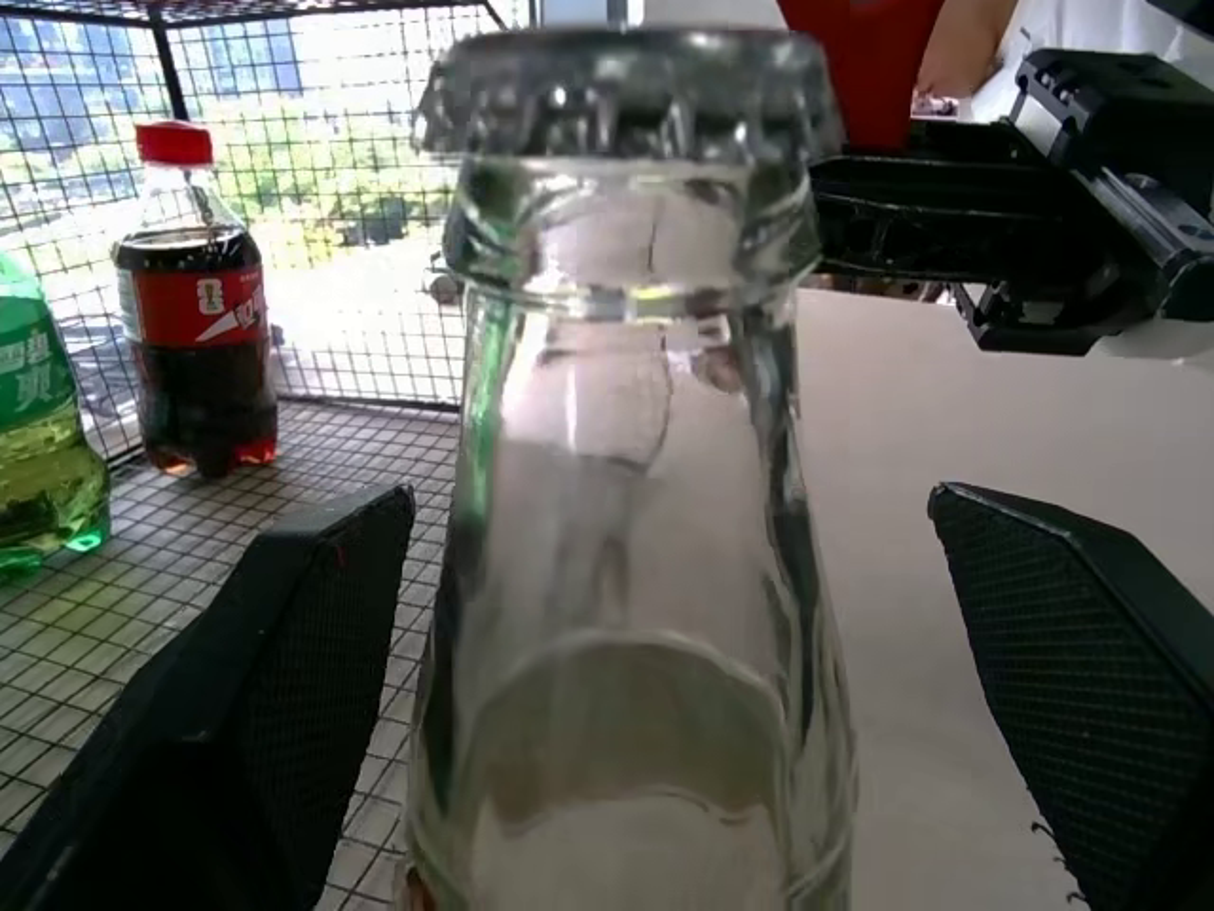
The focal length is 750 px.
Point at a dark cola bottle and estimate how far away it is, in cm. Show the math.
Pixel: (192, 295)
Edge pixels: (170, 123), (216, 477)
Size in pixels = √((216 − 170)² + (477 − 123)²) = 357 px
Real size ≈ 16.2 cm
Distance from the camera = focal length × real size ÷ size in pixels = 750 × 16.2 ÷ 357 = 34.0 cm
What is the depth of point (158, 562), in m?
0.30
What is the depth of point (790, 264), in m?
0.08
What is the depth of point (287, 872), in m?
0.06
